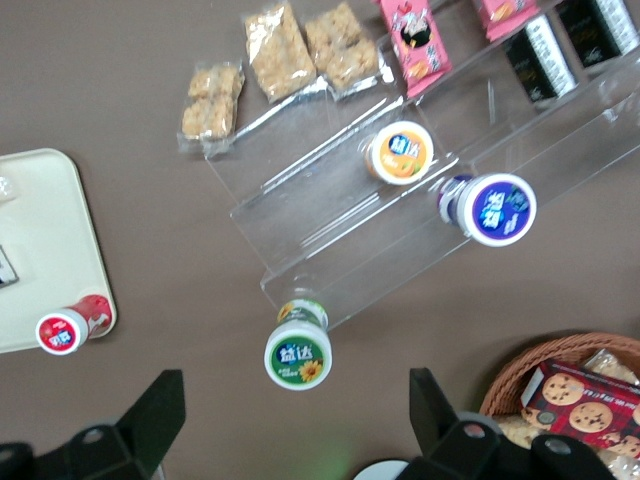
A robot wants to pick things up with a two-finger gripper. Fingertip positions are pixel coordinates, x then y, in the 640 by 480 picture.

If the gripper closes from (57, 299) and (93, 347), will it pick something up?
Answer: Yes

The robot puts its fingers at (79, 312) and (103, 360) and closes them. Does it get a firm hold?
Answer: No

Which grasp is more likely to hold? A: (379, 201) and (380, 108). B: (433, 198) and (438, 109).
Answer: A

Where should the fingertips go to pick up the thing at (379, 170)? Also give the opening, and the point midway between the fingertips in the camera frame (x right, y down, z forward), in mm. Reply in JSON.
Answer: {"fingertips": [[382, 190], [419, 123]], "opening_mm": 72, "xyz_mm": [74, -80, 371]}

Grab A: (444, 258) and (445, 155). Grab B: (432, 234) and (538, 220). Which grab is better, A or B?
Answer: B

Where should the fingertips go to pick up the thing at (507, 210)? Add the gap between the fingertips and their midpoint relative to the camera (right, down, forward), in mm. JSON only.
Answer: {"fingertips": [[471, 250], [497, 161]], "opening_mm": 76, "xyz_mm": [132, -28, 318]}

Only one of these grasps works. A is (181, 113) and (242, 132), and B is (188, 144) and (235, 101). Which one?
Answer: A

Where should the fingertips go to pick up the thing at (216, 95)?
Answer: [[181, 99], [247, 115]]

